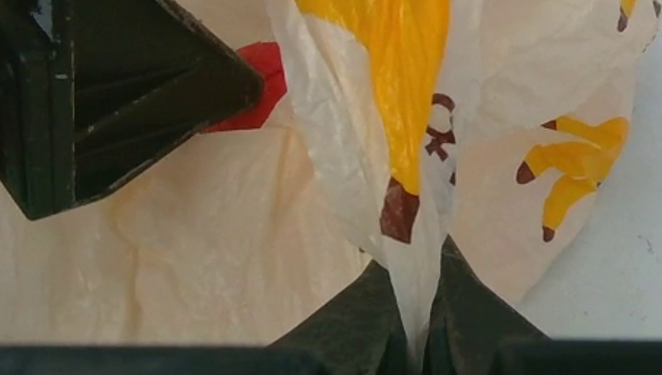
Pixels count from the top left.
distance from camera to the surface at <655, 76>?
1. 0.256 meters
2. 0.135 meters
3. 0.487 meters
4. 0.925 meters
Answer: 1
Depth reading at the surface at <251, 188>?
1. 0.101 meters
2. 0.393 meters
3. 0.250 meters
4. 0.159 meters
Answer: 3
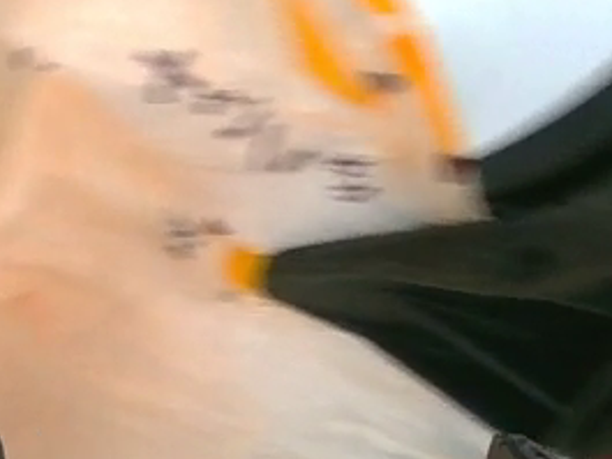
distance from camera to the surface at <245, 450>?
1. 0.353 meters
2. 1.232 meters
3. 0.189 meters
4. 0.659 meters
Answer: 1
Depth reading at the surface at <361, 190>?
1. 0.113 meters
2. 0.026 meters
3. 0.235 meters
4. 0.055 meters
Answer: 3
